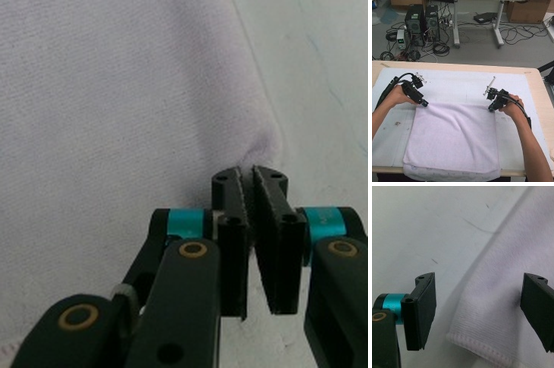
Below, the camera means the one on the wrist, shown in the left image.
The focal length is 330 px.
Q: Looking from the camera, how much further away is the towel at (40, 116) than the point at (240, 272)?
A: 1.4 in
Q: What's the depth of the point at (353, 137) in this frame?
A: 4.5 in
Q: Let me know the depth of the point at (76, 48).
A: 4.5 in
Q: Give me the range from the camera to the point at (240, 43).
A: 4.4 in
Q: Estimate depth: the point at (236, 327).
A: 4.7 in
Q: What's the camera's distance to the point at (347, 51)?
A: 4.4 in
